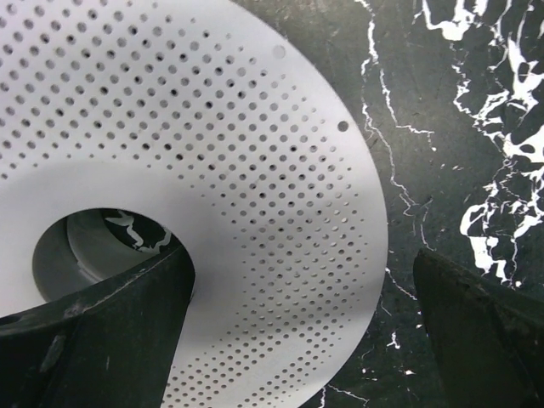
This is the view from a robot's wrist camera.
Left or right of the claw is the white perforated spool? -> left
